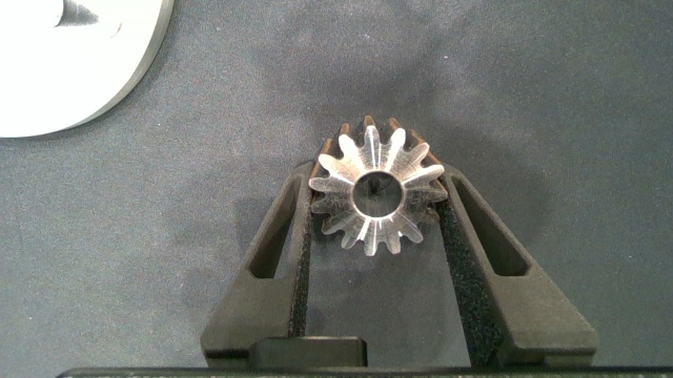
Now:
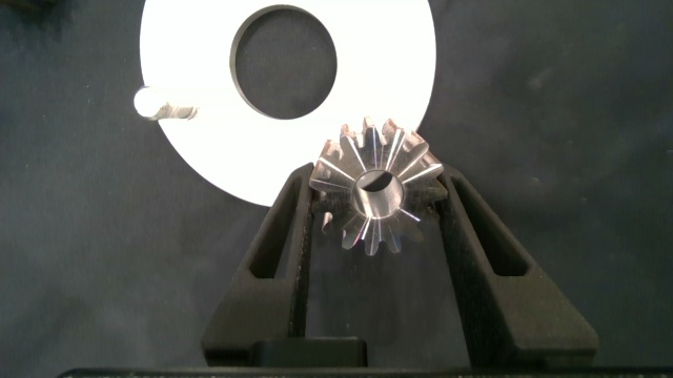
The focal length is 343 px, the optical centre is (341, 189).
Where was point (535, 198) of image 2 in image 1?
[377, 71]
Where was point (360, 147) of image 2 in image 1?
moved
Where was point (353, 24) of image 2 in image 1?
out of view
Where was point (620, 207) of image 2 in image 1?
[501, 64]
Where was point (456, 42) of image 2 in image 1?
out of view
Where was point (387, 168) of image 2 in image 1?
moved
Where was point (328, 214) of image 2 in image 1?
on the gripper
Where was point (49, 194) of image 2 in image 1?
out of view
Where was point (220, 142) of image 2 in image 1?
out of view
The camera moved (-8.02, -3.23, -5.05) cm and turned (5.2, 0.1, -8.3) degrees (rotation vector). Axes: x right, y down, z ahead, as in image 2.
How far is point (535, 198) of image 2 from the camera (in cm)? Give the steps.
Same point in image 1: (377, 71)
Lens distortion: small
Without the rotation = (377, 71) rotated by (-5.2, -0.1, 8.3) degrees = (389, 111)
Shift in x = 389 - 535 = -146 px
Pixels from centre = 389 - 341 = 48 px
Depth = (focal length * move right - pixels from centre * move ahead) / shift = (343 * (-8.02) - 48 * (-5.05)) / (-146) = (-2750.86 - (-242.4)) / (-146) = -2508.46 / (-146) = 17.2 cm
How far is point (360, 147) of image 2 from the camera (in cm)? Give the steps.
Same point in image 1: it moved, so can't triangulate
Depth by eye ~ 10.2 cm
